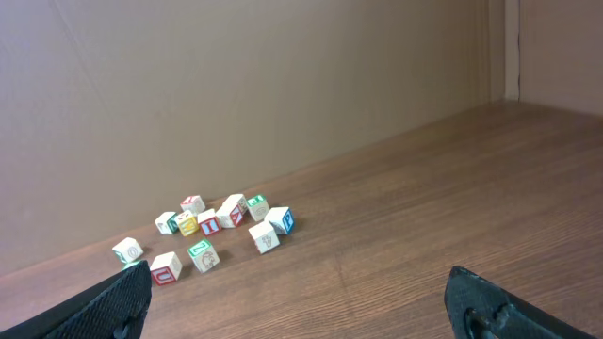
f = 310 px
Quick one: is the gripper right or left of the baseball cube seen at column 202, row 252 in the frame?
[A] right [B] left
A
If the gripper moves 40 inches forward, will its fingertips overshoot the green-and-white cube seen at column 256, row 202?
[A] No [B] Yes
B
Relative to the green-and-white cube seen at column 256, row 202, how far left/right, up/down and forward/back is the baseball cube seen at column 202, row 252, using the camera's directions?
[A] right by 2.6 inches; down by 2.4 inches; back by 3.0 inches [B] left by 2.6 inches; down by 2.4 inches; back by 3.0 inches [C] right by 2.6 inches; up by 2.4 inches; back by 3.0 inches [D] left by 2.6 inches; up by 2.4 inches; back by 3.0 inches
B
